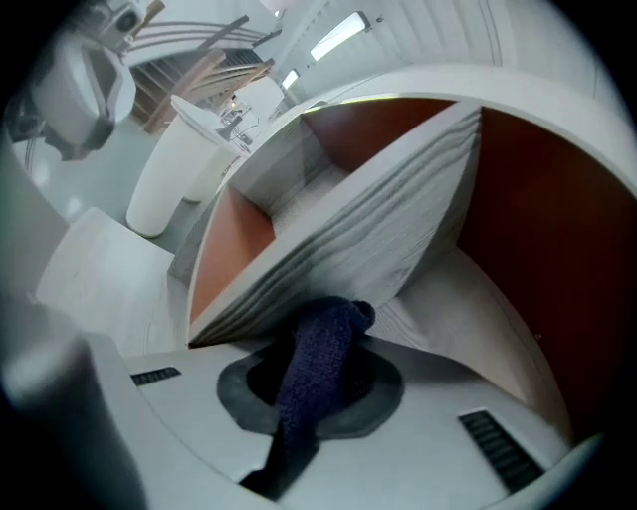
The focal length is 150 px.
Operator: What depth would a depth sensor at the camera report for the upright grey divider seen at [358, 244]?
Robot: Relative to the camera, the upright grey divider seen at [358, 244] sits at a depth of 6.2 centimetres.
Operator: How far back is the surface at [277, 226] relative to the surface at [391, 142], as seen by the camera?
Robot: The surface at [277, 226] sits deeper in the scene than the surface at [391, 142], by 22.0 centimetres.
Operator: Measure how far the surface at [277, 226] and the upright grey divider seen at [358, 244] are from each other.
Robot: The real-world distance between the surface at [277, 226] and the upright grey divider seen at [358, 244] is approximately 29.8 centimetres.
Operator: Between the surface at [424, 342] and the surface at [361, 248], what's closest to the camera?
Robot: The nearer to the camera, of the surface at [424, 342] and the surface at [361, 248], is the surface at [361, 248].
Operator: How far back from the lens is the surface at [371, 117]?
Robot: The distance between the lens and the surface at [371, 117] is 10.6 centimetres.
